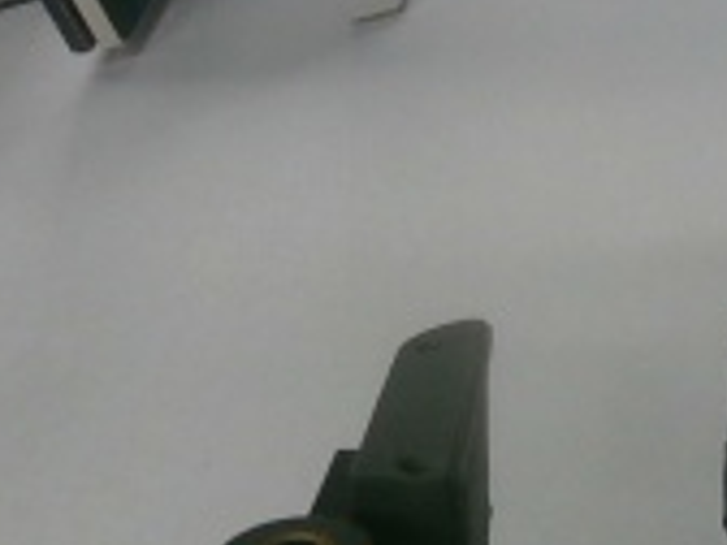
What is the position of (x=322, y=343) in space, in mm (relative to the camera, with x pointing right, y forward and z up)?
(-8, 206, -16)

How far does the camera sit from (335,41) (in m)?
0.28

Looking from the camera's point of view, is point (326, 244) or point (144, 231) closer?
point (326, 244)

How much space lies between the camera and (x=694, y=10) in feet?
0.72

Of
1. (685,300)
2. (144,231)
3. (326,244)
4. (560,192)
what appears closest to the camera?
(685,300)

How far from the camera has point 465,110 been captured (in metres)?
0.23

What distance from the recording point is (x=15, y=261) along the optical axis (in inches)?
10.90

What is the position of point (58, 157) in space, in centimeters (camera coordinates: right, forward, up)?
(-8.8, 30.2, 3.3)

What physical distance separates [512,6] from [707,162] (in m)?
0.08

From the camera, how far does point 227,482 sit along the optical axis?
0.20m

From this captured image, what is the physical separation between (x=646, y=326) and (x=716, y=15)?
0.288 feet

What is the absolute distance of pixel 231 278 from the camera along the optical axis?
232mm

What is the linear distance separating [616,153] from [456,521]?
0.14m

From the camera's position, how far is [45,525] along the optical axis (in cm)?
21.0

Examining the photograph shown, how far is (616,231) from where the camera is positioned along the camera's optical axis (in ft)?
0.62

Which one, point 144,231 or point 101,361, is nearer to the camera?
point 101,361

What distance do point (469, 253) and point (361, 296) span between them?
0.084 feet

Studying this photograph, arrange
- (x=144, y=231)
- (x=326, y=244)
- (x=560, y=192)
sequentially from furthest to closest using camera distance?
(x=144, y=231) → (x=326, y=244) → (x=560, y=192)

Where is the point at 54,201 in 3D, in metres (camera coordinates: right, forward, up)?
(-0.085, 0.287, 0.020)

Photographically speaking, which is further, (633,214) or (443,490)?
(633,214)

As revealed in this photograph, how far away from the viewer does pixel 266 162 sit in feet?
0.83

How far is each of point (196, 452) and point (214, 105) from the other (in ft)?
0.38
